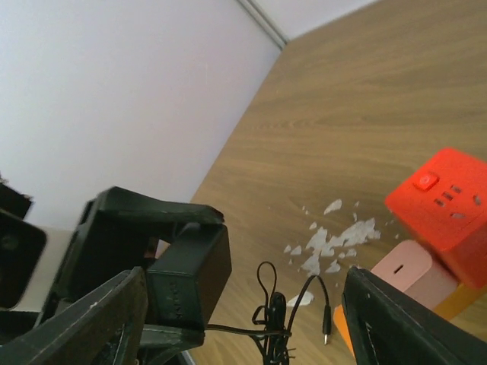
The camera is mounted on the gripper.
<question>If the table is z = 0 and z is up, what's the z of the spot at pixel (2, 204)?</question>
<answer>11.3 in</answer>
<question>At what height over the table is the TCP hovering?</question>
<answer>8.4 in</answer>
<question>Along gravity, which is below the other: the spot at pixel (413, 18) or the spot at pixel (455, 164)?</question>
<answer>The spot at pixel (413, 18)</answer>
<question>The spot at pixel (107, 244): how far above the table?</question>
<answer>9.0 in</answer>
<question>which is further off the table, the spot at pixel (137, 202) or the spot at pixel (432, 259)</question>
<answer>The spot at pixel (137, 202)</answer>
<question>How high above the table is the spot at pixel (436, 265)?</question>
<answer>2.6 in</answer>
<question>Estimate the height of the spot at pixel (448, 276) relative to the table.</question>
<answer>1.9 in</answer>
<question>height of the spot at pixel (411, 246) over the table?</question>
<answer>2.9 in</answer>
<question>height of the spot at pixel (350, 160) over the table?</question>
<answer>0.0 in</answer>
